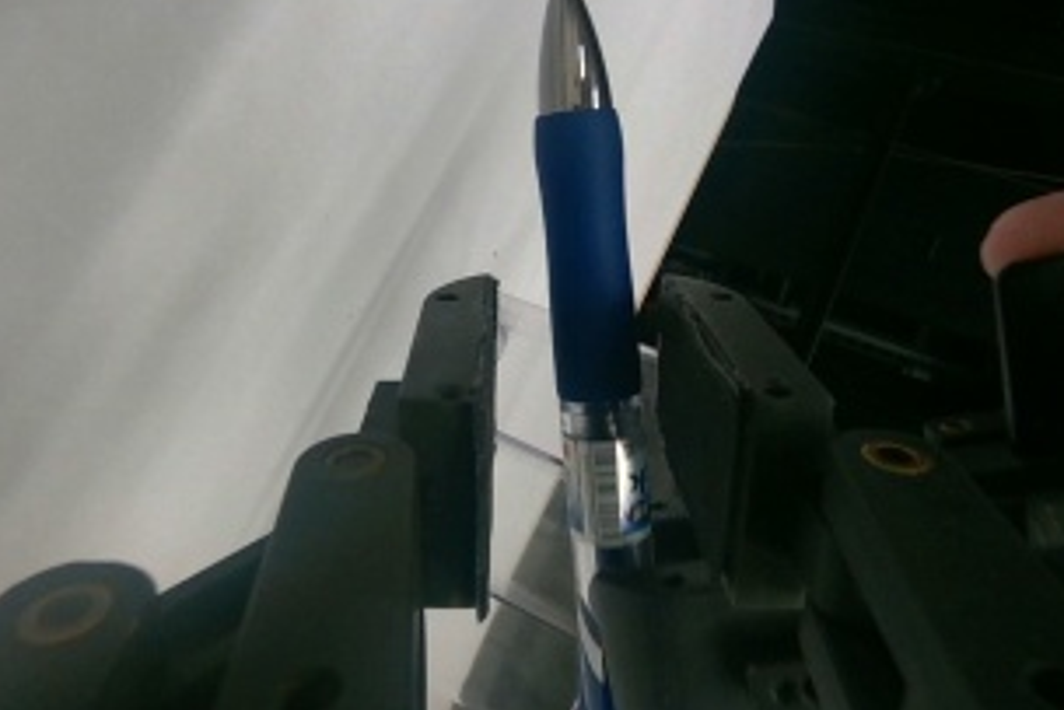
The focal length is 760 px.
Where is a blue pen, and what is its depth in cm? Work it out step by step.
Pixel: (579, 148)
Opposite edges: (555, 353), (636, 347)
Size in the image = √((636 - 555)² + (353 - 347)²) = 81 px
True size ≈ 1.0 cm
Depth = focal length · true size / size in the image = 760 · 1.0 / 81 = 9.4 cm
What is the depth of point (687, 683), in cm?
7.9
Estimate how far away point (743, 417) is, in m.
0.076
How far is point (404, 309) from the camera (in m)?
0.225
